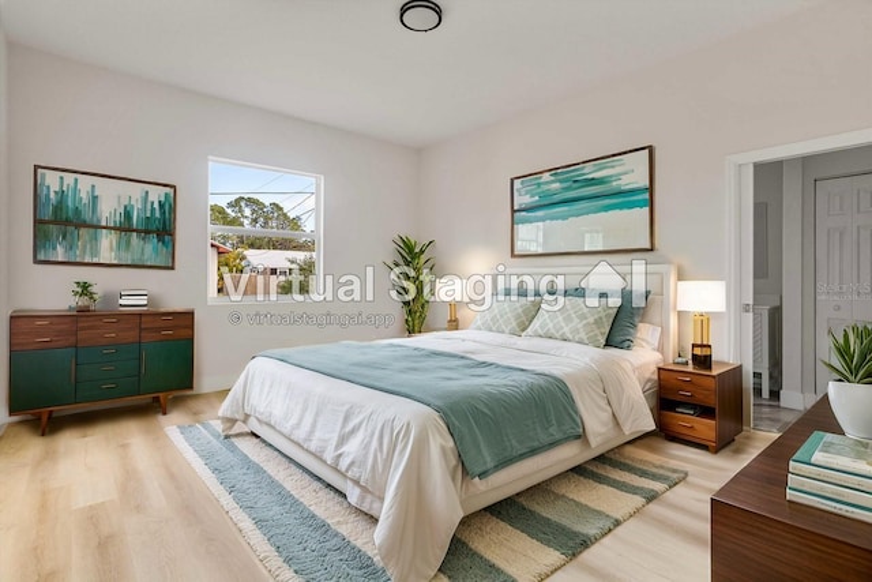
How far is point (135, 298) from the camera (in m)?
3.65
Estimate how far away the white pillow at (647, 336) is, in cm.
335.9
